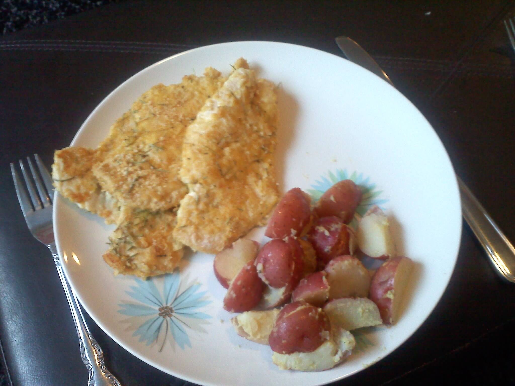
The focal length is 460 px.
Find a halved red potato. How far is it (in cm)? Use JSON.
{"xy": [319, 354], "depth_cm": 28.4}
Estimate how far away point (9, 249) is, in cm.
38.9
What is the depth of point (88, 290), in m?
0.331
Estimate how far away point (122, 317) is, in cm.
32.3
